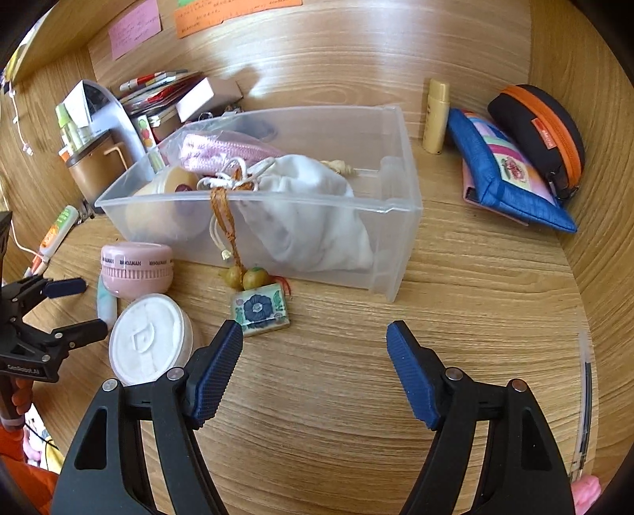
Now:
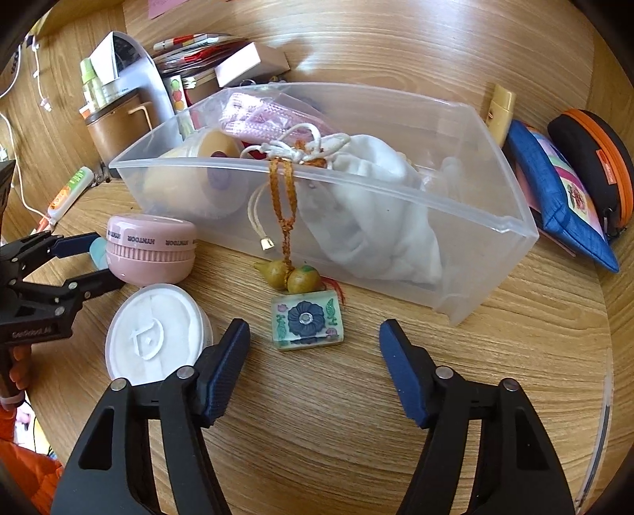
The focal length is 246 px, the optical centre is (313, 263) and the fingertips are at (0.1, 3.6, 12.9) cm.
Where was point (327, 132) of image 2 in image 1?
[262, 157]
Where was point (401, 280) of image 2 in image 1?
[337, 269]
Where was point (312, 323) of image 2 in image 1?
[262, 311]
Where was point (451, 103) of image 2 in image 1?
[378, 108]
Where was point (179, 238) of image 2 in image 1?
[159, 259]
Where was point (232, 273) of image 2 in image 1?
[203, 282]
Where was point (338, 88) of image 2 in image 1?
[276, 113]
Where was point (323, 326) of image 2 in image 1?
[271, 312]
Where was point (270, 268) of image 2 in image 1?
[229, 273]
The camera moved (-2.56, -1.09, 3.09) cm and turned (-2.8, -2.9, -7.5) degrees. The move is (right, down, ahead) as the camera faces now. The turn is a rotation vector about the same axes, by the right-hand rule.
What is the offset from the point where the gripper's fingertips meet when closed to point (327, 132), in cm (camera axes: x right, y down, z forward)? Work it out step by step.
Match in image 1: (262, 157)
Lens distortion: too large to triangulate
Estimated depth ≈ 14.3 cm
Right of the camera ≈ 0.9 cm
Down from the camera ≈ -8.4 cm
From the fingertips = (right, down, depth) - fingertips = (0.9, -8.4, 14.3) - (0.1, 3.6, 12.9) = (0.8, -12.0, 1.4) cm
Would the fingertips close on that exact spot? no
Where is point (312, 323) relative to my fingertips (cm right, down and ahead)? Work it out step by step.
Match in image 1: (262, 311)
Lens distortion: small
Corrected for the turn = (262, 311) rotated by (2.8, 2.9, 7.5) degrees = (270, 292)
Shift in x = 270 - 312 = -42 px
Pixels from centre = 270 - 313 = -43 px
Depth = (focal length * move right - pixels from centre * move ahead) / shift = (246 * (-2.56) - (-43) * 3.09) / (-42) = (-629.76 - (-132.87)) / (-42) = -496.89 / (-42) = 11.8 cm
Right of the camera = (x - centre x) * depth / focal length = (312 - 313) * 11.8 / 246 = 0.0 cm
Down from the camera = (y - centre y) * depth / focal length = (323 - 263) * 11.8 / 246 = 2.9 cm
From the fingertips = (right, down, depth) - fingertips = (0.0, 2.9, 11.8) - (0.1, 3.6, 12.9) = (-0.1, -0.7, -1.1) cm
Would the fingertips close on that exact spot? yes
